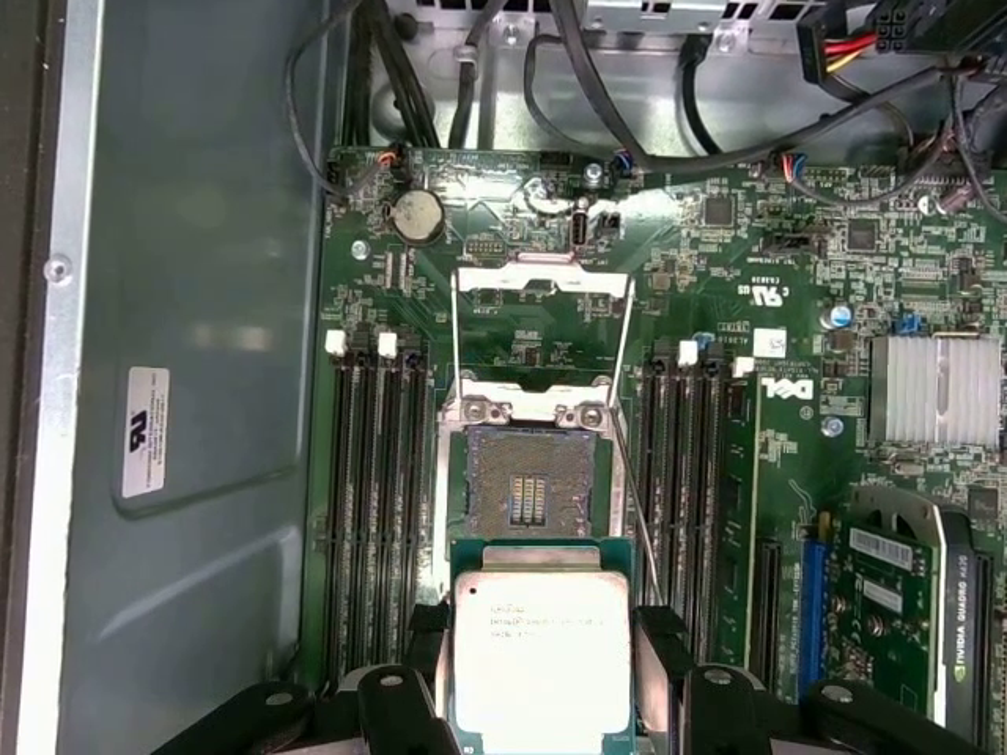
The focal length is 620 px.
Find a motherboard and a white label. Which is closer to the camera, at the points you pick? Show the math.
Motherboard: pixel (571, 346), depth: about 25.4 cm
White label: pixel (145, 452), depth: about 14.8 cm
Compare the depths: 14.8 < 25.4
Closer to the camera: white label
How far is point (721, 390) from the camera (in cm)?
24.8
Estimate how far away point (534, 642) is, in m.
0.146
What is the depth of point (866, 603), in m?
0.208
